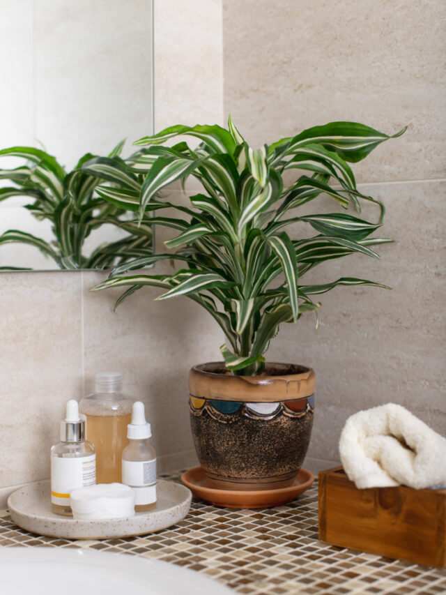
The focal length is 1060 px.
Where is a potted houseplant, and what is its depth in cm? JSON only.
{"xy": [251, 277], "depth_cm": 102.6}
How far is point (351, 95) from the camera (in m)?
1.102
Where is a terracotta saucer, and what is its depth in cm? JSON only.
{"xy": [244, 497], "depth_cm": 102.0}
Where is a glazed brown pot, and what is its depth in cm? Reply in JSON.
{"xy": [251, 423], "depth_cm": 100.3}
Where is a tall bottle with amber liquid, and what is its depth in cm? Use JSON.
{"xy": [108, 425], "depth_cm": 104.2}
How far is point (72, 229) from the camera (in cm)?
107.2
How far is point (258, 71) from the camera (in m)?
1.192
